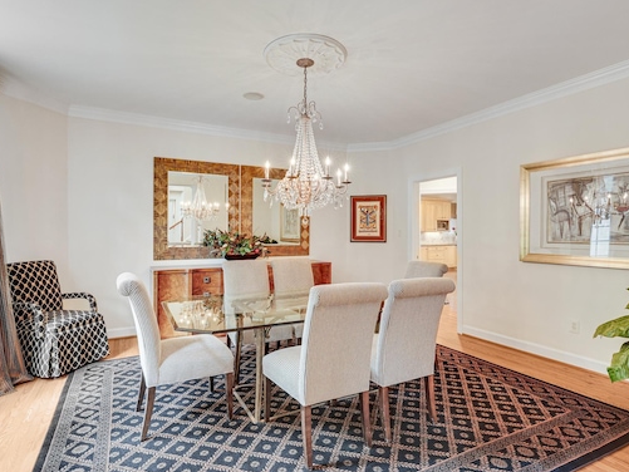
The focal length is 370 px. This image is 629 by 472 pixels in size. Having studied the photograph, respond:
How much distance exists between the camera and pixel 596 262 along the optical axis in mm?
3387

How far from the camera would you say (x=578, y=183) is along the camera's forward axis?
355cm

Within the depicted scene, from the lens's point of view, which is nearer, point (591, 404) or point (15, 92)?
point (591, 404)

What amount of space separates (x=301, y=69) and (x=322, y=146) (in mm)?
2674

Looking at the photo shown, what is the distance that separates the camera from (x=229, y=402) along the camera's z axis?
2494 millimetres

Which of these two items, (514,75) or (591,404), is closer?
(591,404)

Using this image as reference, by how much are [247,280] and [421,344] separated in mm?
1729

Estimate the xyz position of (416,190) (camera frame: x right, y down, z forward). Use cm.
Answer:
(146, -66, 541)

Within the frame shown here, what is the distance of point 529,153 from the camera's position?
3923mm

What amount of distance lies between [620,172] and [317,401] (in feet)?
10.6

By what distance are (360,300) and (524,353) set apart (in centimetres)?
288

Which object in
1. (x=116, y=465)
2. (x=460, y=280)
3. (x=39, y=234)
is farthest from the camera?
(x=460, y=280)

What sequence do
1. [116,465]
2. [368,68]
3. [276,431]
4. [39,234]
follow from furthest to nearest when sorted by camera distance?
[39,234] → [368,68] → [276,431] → [116,465]

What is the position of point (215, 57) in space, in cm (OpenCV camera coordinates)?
(-78, -141, 291)

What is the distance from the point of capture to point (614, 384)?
3.15 meters

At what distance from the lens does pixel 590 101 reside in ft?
11.3

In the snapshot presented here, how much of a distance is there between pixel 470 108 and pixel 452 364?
2770mm

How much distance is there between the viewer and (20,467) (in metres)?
1.98

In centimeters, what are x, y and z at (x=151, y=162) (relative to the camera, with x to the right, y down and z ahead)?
(-201, -90, 453)

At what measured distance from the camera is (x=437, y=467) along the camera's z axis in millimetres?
2024

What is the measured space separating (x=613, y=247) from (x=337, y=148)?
12.1 feet

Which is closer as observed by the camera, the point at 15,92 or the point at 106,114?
the point at 15,92

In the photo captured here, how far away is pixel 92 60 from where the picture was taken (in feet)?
9.75
